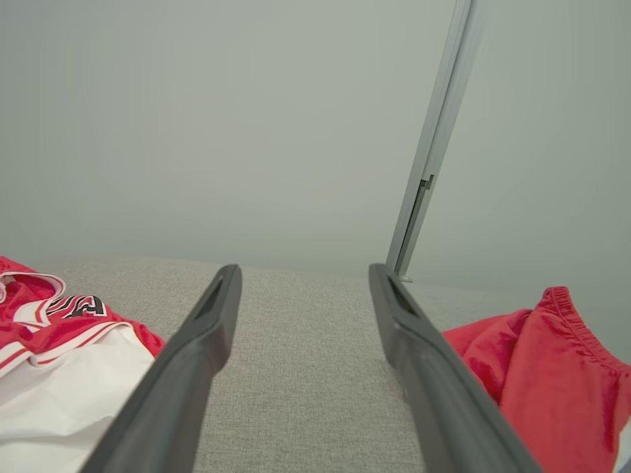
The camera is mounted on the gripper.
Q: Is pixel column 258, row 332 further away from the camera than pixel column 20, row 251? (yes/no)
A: No
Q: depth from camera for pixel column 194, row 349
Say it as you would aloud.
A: Three inches
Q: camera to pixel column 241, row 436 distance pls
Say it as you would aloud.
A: Nine inches
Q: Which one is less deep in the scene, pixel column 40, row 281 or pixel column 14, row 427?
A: Pixel column 14, row 427
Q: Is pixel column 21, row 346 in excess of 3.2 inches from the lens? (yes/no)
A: Yes
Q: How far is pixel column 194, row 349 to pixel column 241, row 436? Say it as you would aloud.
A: Seven inches
